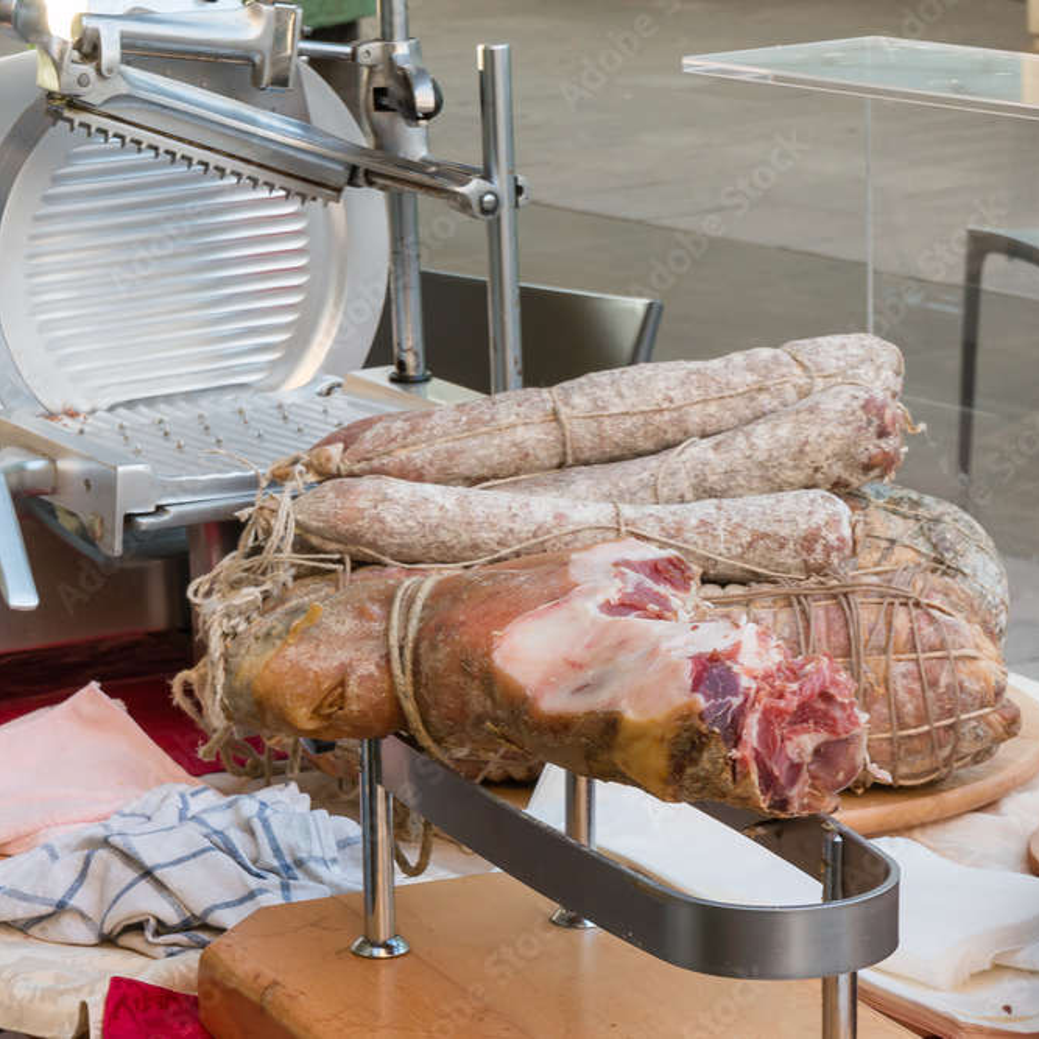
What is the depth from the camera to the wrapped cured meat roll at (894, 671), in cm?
293.0
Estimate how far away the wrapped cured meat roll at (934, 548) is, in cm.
298.8
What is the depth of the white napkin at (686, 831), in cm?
289.5
